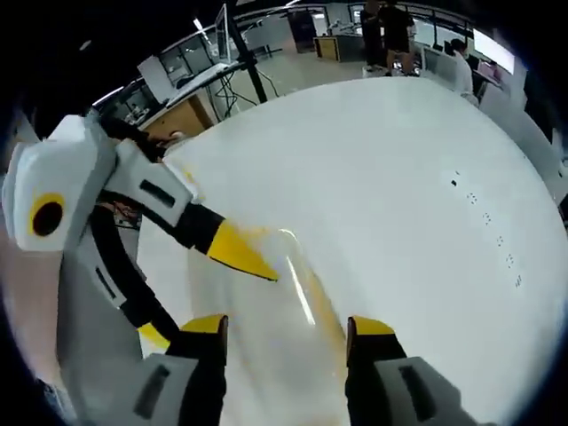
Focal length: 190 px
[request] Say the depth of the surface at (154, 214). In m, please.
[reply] 0.088 m
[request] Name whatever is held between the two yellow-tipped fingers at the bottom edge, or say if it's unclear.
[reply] Nothing clearly held
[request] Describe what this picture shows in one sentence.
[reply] A fisheye view from a gripper shows a white table with a clear, shiny object on it, a white and black robotic hand with yellow fingertips at the left, and people in an office-like room behind.
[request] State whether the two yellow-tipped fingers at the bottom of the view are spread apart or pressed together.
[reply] They are spread apart.
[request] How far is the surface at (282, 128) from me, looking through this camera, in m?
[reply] 0.372 m
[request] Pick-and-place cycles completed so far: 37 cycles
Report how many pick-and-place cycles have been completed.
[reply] 37 cycles have been completed.
